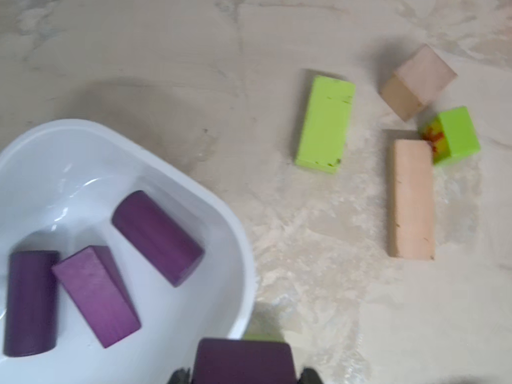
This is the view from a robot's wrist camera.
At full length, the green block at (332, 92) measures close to 6.2 centimeters.
